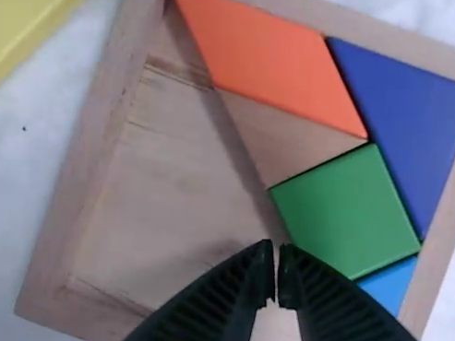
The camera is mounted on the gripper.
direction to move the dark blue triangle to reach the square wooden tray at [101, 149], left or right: left
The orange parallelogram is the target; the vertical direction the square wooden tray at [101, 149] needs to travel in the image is up.
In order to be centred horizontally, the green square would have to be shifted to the left.
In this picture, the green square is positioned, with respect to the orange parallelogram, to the right.
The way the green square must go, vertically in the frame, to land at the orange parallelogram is up.
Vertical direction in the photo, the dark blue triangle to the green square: down.
